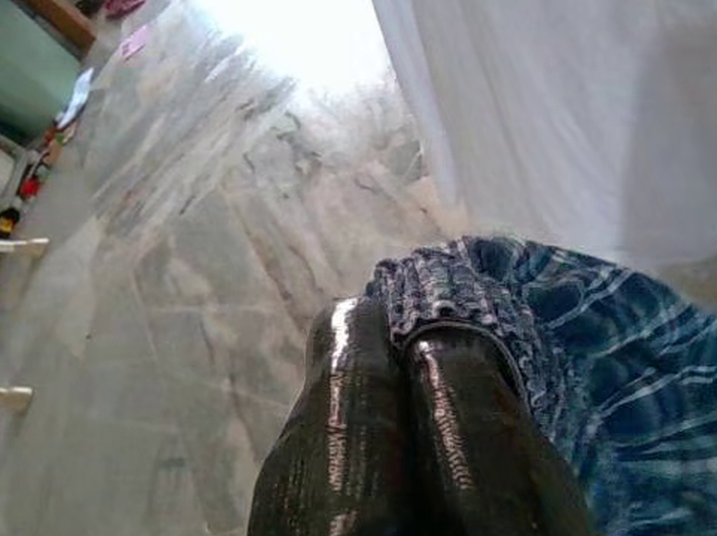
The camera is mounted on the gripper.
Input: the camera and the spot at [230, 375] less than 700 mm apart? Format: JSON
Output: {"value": false}
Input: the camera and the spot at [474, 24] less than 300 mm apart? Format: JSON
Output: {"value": false}
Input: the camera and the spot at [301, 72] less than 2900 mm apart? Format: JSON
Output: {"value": true}
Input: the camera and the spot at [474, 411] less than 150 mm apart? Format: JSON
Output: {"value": true}
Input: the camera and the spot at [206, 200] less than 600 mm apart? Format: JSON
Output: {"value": false}
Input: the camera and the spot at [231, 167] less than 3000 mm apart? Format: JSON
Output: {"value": true}
